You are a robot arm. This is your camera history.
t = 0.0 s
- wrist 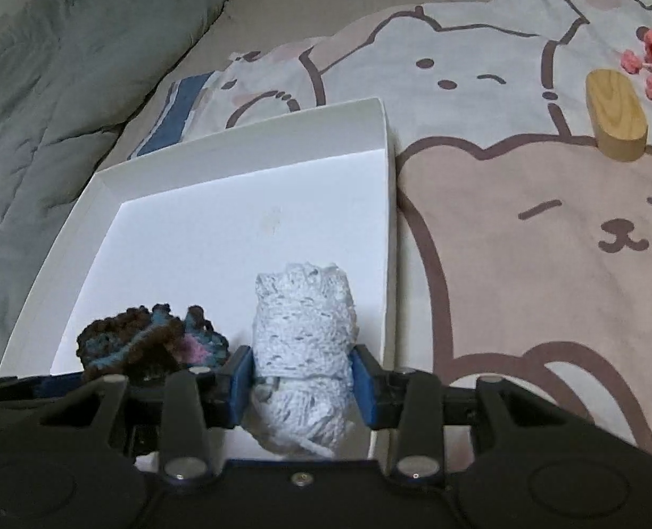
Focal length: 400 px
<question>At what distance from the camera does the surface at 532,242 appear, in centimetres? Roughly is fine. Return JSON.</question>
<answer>{"result_cm": 22}</answer>
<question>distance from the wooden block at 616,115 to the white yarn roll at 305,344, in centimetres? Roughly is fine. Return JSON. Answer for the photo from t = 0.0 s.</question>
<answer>{"result_cm": 28}</answer>
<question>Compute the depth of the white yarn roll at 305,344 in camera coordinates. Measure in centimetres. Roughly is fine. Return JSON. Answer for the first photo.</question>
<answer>{"result_cm": 13}</answer>
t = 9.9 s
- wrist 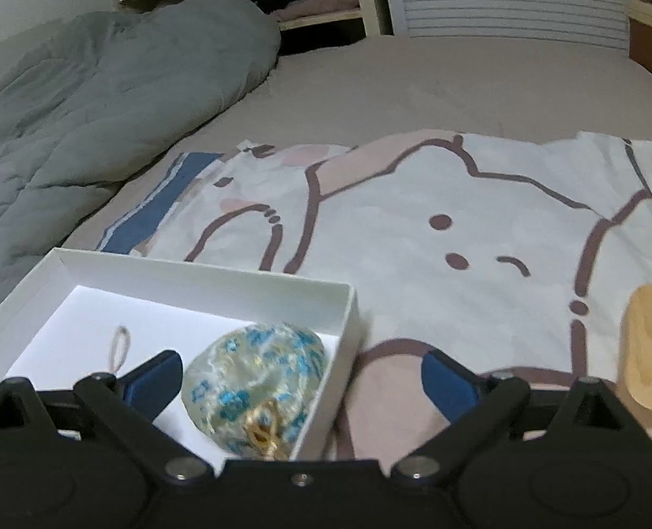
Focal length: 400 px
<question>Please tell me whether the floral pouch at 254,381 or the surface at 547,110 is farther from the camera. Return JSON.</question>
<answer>{"result": "surface at 547,110"}</answer>
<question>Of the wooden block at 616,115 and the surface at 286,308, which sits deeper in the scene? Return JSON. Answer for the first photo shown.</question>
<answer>{"result": "wooden block at 616,115"}</answer>
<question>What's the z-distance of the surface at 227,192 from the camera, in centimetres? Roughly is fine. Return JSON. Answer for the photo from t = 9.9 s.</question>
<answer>{"result_cm": 42}</answer>
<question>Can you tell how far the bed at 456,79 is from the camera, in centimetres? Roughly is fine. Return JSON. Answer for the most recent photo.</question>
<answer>{"result_cm": 60}</answer>
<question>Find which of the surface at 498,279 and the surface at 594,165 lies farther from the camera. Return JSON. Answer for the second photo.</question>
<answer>{"result": "surface at 594,165"}</answer>
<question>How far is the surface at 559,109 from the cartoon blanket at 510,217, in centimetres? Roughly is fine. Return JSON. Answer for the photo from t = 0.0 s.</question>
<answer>{"result_cm": 13}</answer>
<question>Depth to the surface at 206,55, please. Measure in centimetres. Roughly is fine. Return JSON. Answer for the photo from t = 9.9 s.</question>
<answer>{"result_cm": 74}</answer>
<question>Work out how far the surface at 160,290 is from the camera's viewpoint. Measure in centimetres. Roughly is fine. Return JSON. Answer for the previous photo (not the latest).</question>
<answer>{"result_cm": 30}</answer>
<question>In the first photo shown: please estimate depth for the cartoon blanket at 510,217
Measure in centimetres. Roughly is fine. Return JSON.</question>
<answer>{"result_cm": 23}</answer>
